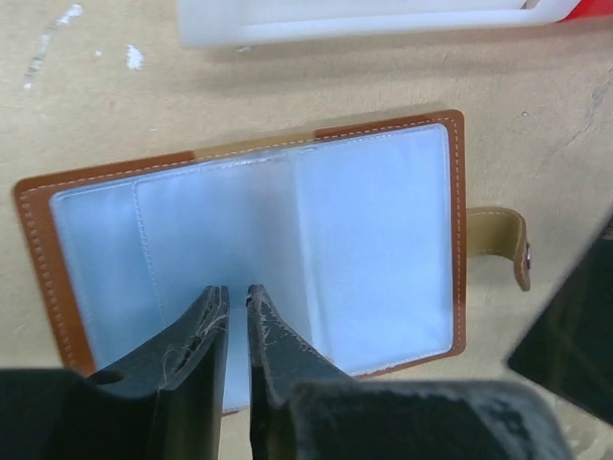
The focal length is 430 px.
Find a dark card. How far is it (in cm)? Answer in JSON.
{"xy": [599, 348], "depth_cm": 12.7}
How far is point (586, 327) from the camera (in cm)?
12.9
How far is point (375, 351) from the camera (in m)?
0.179
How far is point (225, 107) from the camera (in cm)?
14.8
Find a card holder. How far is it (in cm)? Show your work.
Location: (320, 213)
Opposite edges: (47, 307), (523, 228)
Apparent span = sqrt((523 - 47)^2 + (307 - 228)^2) = 483 px
Actual span ≈ 19.2 cm
Distance = focal length * actual span / apparent span = 430 * 19.2 / 483 = 17.1 cm
